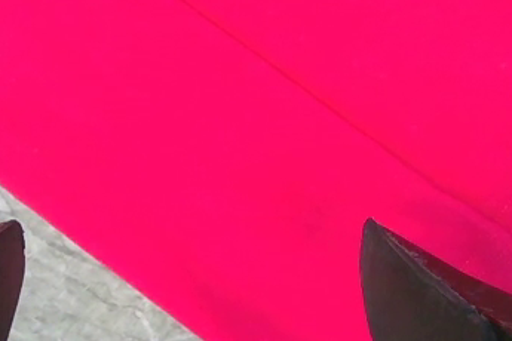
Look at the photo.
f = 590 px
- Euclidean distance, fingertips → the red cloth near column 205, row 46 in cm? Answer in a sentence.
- It measures 10.6 centimeters.
